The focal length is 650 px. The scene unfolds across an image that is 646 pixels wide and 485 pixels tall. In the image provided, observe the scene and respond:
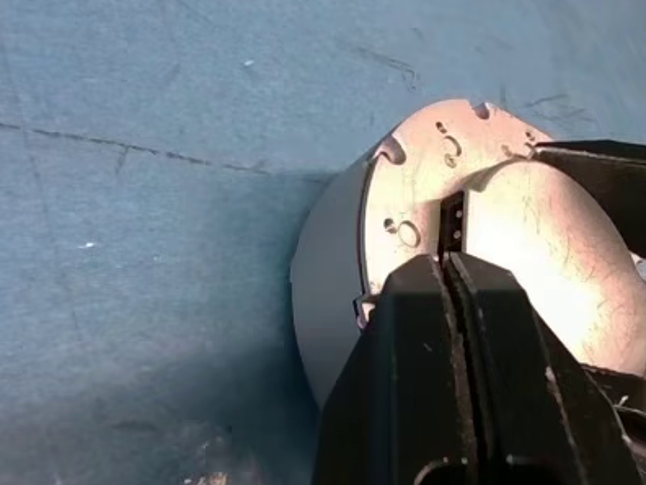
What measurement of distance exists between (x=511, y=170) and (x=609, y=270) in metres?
0.031

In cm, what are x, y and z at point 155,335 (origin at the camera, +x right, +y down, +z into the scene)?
(-3.1, 1.7, 12.4)

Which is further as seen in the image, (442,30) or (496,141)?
(442,30)

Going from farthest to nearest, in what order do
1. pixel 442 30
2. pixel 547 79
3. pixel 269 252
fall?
pixel 547 79, pixel 442 30, pixel 269 252

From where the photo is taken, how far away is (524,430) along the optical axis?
0.062m

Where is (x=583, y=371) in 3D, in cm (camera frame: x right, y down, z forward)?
(2.9, 1.4, 6.9)

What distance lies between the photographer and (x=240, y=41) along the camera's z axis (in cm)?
17.3

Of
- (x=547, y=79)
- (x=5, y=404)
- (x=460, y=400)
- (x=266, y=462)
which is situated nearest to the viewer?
(x=460, y=400)

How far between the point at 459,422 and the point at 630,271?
0.309 ft

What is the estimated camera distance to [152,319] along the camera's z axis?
0.410ft

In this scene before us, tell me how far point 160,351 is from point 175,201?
0.033 meters

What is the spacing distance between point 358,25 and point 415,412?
17.0 centimetres

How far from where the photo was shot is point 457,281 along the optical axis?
87 millimetres

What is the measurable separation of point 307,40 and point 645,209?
0.349 feet

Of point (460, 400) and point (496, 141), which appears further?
point (496, 141)

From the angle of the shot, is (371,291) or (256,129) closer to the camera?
(371,291)

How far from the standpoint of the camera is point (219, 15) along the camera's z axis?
0.172 m

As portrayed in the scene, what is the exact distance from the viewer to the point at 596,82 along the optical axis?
0.316m

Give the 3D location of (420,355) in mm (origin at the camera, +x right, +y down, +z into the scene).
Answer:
(11, 12, 70)

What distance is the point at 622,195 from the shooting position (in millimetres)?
143

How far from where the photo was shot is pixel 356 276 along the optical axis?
11.4 centimetres

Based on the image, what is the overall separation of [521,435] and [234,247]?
3.62 inches

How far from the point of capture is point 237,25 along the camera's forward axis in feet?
0.573
